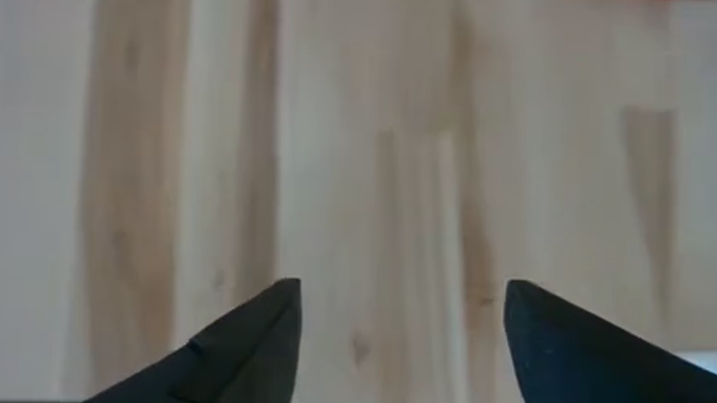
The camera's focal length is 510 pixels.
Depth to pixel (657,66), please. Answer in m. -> 0.286
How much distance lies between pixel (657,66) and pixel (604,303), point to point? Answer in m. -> 0.138
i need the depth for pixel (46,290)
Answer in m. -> 0.223
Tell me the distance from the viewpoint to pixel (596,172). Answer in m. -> 0.270
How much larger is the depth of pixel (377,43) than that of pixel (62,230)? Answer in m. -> 0.038
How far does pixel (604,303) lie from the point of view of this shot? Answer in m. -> 0.258
